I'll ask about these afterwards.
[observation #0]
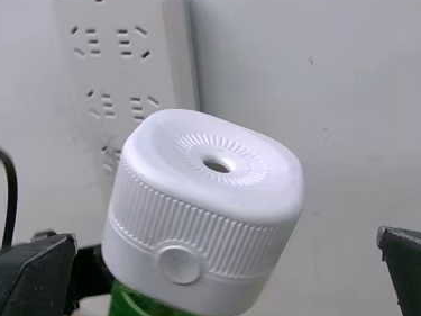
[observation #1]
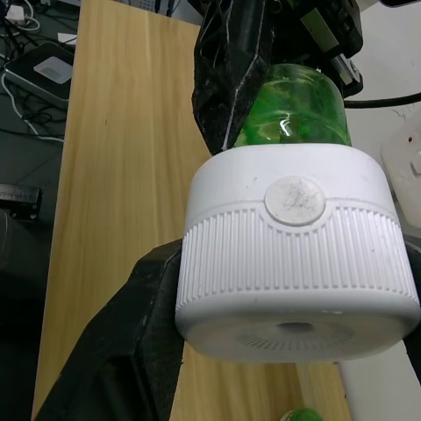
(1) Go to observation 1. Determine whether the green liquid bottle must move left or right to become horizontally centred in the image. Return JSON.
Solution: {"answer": "left"}
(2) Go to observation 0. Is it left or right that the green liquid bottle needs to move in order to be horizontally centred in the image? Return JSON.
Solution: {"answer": "right"}
